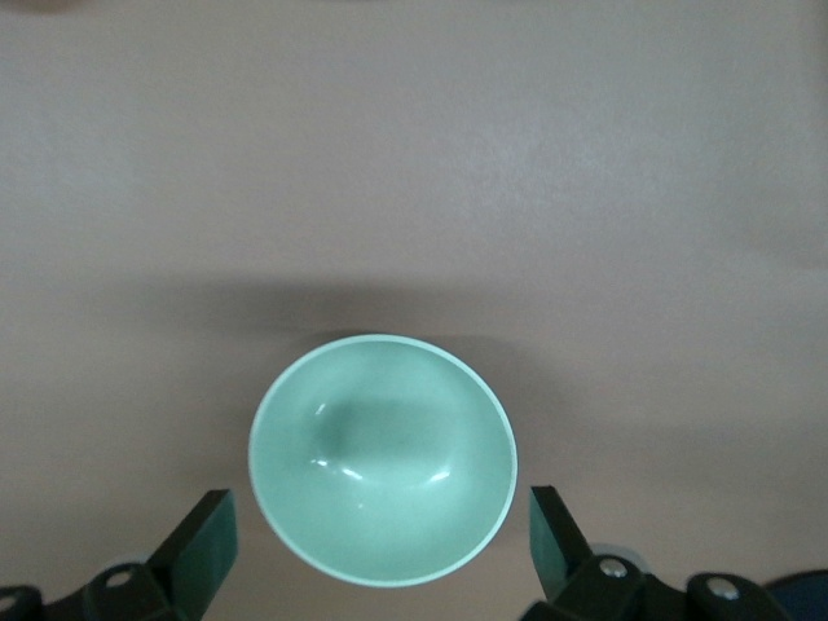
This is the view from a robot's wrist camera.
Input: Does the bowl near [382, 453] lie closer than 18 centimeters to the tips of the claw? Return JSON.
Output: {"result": true}
